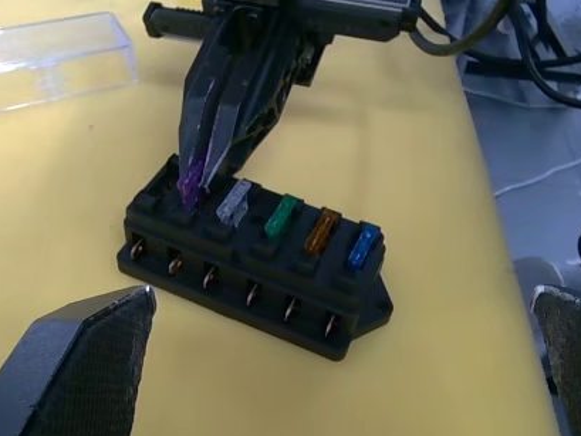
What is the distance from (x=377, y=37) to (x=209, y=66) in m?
0.066

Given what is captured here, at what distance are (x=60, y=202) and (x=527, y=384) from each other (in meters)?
0.206

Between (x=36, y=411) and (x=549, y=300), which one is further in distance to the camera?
(x=549, y=300)

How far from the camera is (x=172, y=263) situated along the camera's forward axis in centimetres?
20.7

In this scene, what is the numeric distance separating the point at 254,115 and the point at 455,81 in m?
0.181

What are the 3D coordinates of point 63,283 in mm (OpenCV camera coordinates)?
(-91, 26, 222)

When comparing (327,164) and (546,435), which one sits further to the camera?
(327,164)

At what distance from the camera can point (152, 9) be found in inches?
10.11

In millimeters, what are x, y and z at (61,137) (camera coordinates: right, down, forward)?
(-108, -38, 266)

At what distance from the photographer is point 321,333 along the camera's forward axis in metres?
0.196

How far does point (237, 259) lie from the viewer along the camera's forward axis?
0.642 ft

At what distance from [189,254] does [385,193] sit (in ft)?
0.352

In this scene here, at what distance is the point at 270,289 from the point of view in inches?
7.69

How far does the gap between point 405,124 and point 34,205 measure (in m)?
0.190

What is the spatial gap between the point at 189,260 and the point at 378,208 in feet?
0.317

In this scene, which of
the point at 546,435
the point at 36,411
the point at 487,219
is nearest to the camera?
the point at 36,411

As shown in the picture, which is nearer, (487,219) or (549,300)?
(549,300)

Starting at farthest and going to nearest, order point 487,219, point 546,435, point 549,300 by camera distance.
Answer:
1. point 487,219
2. point 546,435
3. point 549,300

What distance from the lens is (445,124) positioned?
312mm

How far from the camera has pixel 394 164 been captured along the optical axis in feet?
0.927

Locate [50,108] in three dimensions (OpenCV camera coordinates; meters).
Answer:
(-0.118, -0.053, 0.277)

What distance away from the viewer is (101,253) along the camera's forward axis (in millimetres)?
231

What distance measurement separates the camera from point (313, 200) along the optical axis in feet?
0.845
